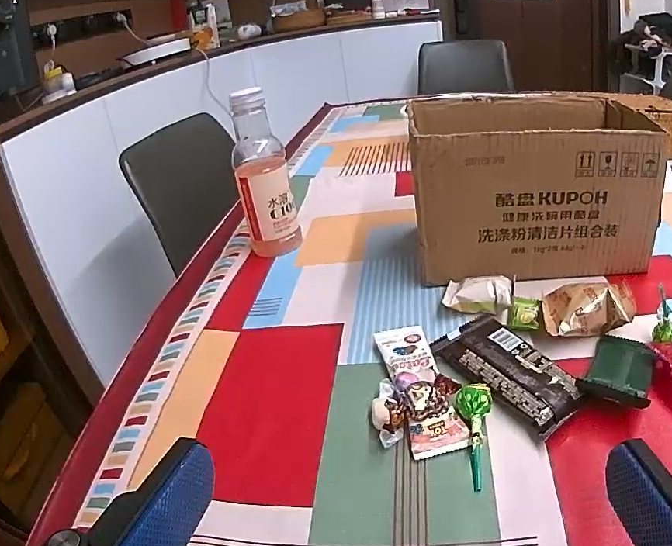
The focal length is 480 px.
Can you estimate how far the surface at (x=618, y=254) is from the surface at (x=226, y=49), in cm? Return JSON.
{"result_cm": 186.5}

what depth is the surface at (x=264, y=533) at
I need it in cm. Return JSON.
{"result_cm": 25.6}

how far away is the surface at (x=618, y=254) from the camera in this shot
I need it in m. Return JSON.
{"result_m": 0.398}

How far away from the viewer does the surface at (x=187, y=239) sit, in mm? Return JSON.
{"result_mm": 960}

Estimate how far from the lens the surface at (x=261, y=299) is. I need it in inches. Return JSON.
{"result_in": 19.1}

